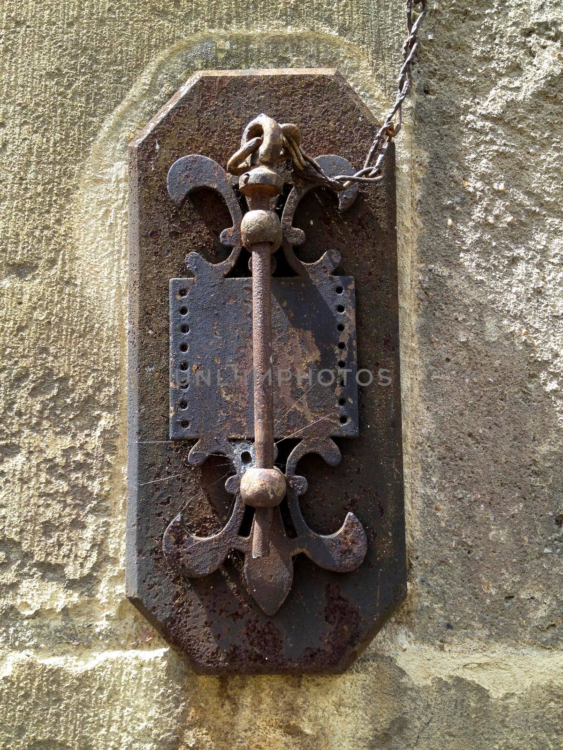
Prompt: Does the octagonal metal plate near <163, 461> sit beyond the 1 m mark from the camera? Write 1 for yes and 0 for no.
Response: 0

Prompt: What's the camera depth reading for the rectangular iron plate near <292, 357> (meters)?
Response: Estimated at 0.50 m.

Prompt: Tell me how far into the scene the bell pull mechanism near <265, 373> sits, measured from the camera. Report lengths in meters.
Response: Estimated at 0.46 m.

Prompt: Give the 3D distance separating the lower fleur-de-lis near <281, 546> and the rectangular iron plate near <292, 357>. Report lengths in meters.
Response: My estimate is 0.10 m.

